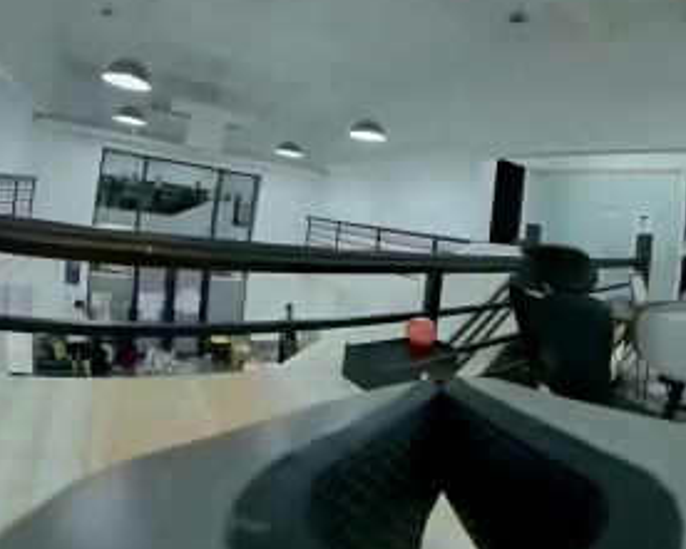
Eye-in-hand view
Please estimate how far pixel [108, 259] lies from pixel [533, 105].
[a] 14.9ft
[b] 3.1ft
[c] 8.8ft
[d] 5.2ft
[a]
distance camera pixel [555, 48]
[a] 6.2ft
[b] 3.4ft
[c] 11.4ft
[c]
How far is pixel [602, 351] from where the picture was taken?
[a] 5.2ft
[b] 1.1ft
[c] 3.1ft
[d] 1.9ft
[c]
